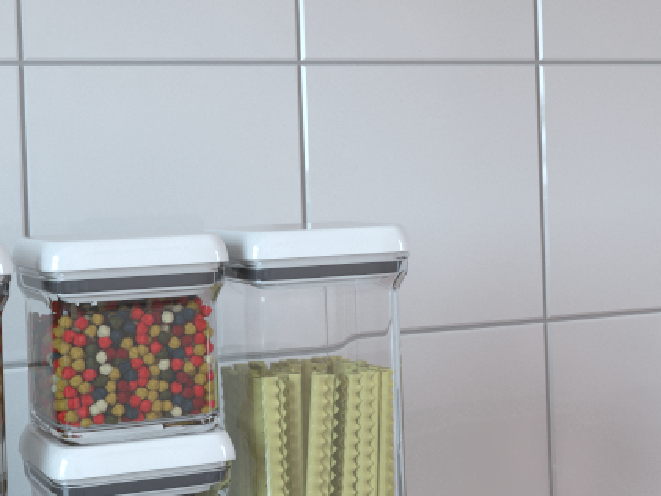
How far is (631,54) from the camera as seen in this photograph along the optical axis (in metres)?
1.04

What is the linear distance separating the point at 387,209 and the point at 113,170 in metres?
0.19

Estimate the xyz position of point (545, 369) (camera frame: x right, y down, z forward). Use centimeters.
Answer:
(16, 9, 102)

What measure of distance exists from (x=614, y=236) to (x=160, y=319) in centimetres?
47

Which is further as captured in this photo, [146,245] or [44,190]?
[44,190]

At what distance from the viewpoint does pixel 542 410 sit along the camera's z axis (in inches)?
40.0

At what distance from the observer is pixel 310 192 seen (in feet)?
3.06

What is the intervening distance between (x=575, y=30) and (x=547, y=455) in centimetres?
31

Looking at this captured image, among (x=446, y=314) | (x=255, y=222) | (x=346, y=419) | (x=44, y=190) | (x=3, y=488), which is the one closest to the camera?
(x=3, y=488)

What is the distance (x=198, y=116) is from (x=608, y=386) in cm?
37

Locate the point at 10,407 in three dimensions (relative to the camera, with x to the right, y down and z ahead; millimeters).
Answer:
(-197, 98, 857)

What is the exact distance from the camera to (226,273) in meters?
0.73

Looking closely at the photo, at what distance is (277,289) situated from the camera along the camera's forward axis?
2.29 ft

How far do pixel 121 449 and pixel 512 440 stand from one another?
41 centimetres

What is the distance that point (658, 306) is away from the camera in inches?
41.5

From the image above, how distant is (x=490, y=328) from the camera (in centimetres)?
100

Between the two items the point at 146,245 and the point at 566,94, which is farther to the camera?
the point at 566,94

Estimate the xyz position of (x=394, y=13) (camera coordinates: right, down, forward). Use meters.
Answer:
(0.04, -0.16, 0.96)

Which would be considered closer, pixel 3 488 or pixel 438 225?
pixel 3 488

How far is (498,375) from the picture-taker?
1.00 metres

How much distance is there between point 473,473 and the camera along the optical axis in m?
0.99

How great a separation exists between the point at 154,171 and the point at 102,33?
0.09 metres

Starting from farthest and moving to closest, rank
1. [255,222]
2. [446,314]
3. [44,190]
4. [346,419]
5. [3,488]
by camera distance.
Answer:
[446,314]
[255,222]
[44,190]
[346,419]
[3,488]
